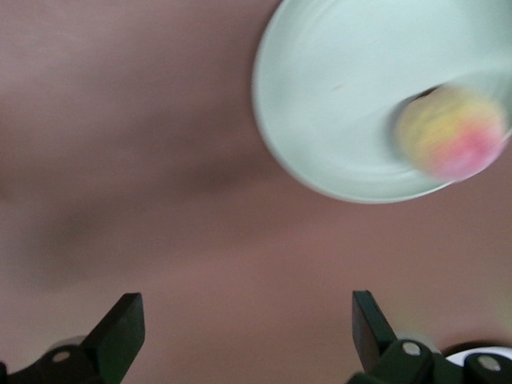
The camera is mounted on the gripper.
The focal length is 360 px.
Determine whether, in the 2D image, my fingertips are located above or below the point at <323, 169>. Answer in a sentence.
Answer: The fingertips appear below the point at <323, 169> in the 2D image.
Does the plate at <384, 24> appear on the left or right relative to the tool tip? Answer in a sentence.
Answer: Horizontally, the plate at <384, 24> is offset from the gripper to the right.
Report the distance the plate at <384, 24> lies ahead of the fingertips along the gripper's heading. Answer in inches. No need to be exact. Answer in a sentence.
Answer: Measured along the approach axis, the fingertips are short of the plate at <384, 24> by 5 inches.
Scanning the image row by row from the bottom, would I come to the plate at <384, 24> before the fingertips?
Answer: No.
